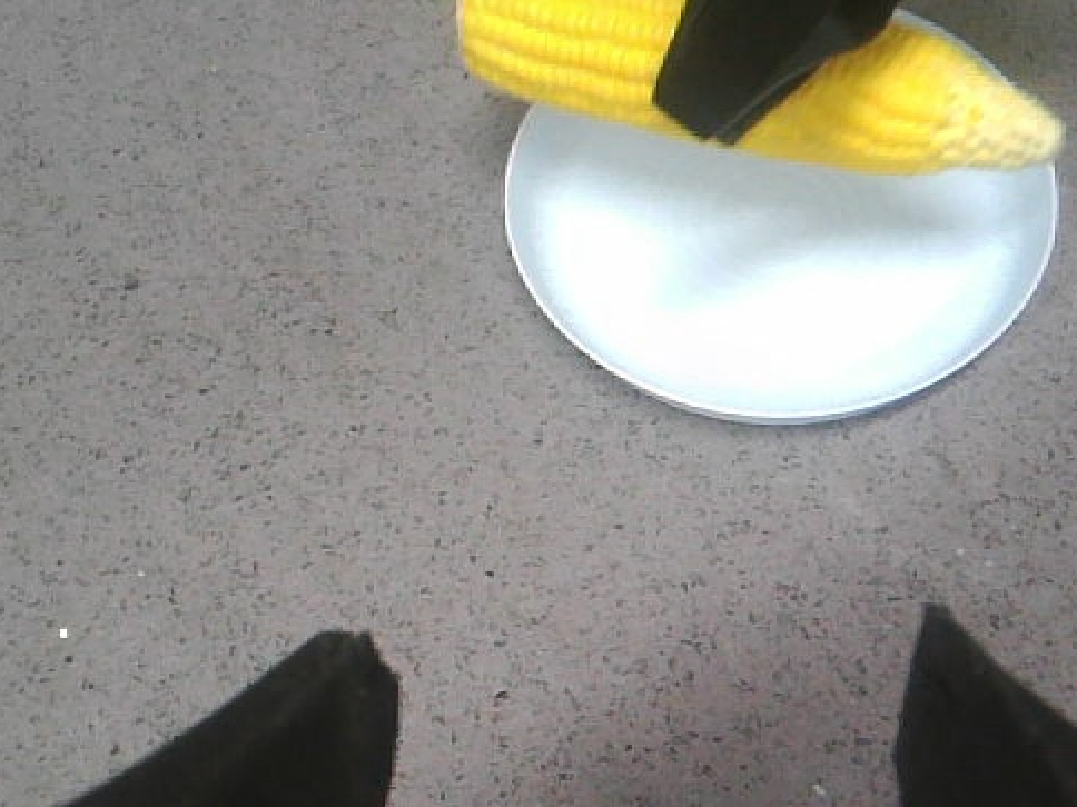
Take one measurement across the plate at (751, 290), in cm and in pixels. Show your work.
Actual size ~ 16.4 cm
Opposite edges: (513, 249), (1022, 307)
Size in pixels = sqrt((1022 - 513)**2 + (307 - 249)**2) = 512 px
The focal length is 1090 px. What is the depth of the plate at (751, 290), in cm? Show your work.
Distance from the camera = focal length * actual size / size in pixels = 1090 * 16.4 / 512 = 34.9 cm
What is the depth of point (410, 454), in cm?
34.6
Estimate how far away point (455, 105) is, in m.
0.41
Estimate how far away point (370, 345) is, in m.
0.37
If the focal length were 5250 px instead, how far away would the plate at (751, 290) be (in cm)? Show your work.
Distance from the camera = focal length * actual size / size in pixels = 5250 * 16.4 / 512 = 168.2 cm
